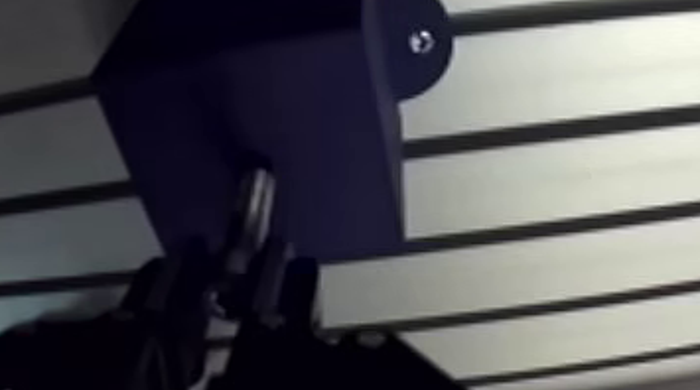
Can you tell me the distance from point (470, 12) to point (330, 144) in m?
0.087

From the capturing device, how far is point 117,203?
0.311 meters

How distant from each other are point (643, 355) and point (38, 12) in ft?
1.084

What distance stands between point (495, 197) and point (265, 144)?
12.9cm

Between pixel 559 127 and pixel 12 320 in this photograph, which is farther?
pixel 12 320

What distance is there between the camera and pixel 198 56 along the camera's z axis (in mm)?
191

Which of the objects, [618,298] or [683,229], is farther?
[618,298]

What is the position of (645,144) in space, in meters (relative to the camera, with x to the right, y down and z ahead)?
(0.117, -0.020, 0.284)

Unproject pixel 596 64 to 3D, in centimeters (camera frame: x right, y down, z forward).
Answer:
(9.0, -4.8, 26.3)

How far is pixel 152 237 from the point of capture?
0.324m

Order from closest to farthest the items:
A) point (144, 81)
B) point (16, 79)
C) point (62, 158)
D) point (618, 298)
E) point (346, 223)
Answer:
point (144, 81) < point (346, 223) < point (16, 79) < point (62, 158) < point (618, 298)

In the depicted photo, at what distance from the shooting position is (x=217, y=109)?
198 mm

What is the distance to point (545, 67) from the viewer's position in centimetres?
26.5

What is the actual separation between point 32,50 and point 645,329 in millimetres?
308

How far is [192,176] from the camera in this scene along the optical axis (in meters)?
0.212

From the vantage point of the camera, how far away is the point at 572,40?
0.847 ft

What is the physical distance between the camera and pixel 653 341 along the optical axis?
0.359 m

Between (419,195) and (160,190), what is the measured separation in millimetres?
122

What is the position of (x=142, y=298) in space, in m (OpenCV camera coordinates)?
(-0.043, 0.021, 0.152)

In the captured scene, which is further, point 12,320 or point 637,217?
point 12,320

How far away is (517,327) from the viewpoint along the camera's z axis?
0.354 metres

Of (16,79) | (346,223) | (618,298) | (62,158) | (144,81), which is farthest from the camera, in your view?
(618,298)

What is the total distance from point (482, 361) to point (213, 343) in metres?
0.133
